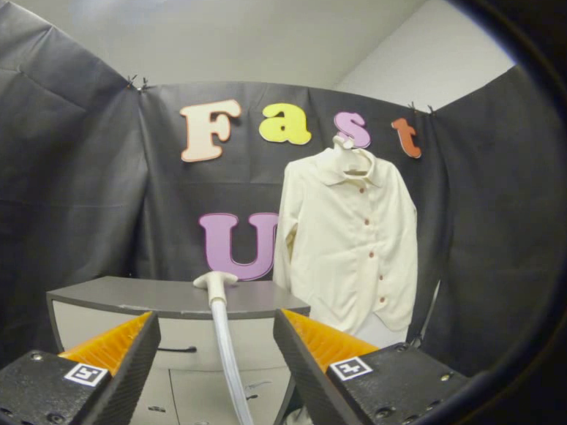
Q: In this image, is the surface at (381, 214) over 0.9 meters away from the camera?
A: no
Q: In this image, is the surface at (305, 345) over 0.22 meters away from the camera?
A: no
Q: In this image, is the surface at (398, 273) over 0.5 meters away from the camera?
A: yes
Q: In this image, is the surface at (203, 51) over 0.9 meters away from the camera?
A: yes
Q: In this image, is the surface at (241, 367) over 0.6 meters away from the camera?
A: no
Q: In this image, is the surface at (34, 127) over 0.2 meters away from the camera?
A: yes
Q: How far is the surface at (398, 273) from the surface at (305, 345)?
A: 0.618 meters
